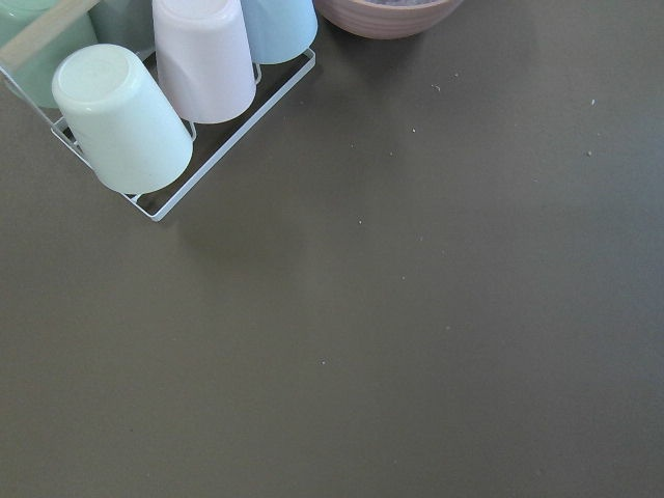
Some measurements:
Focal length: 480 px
Prompt: i need the depth for the cup rack located at (234, 138)
Response: roughly 47.1 cm

Prompt: Which would the camera see as farther away: point (643, 61) or point (317, 377)?
Response: point (643, 61)

Prompt: So how far away from us is point (451, 209) in this picture?
Response: roughly 46.9 cm

Prompt: Is point (628, 143) less than 100 cm from the camera?
Response: yes

Prompt: Depth estimate for point (201, 208), please.
Response: roughly 45.5 cm

Prompt: Compute the depth of point (286, 241) in camera coordinates.
Response: roughly 45.2 cm

Prompt: Compute the depth of point (482, 255) in camera coordinates.
Response: roughly 46.0 cm

